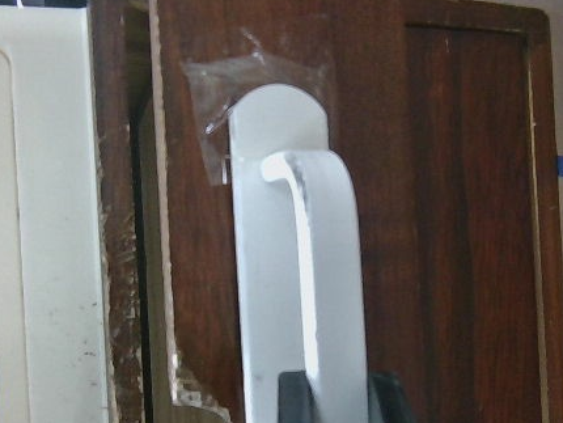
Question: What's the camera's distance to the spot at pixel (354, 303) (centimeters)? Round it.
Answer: 15

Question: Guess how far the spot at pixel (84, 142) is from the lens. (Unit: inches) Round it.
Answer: 9

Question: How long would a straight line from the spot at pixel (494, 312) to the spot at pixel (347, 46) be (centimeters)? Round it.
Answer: 15

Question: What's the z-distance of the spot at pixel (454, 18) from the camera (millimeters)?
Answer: 275

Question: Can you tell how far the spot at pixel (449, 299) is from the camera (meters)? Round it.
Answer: 0.27

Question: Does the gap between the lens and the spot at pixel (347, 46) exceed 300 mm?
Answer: No.

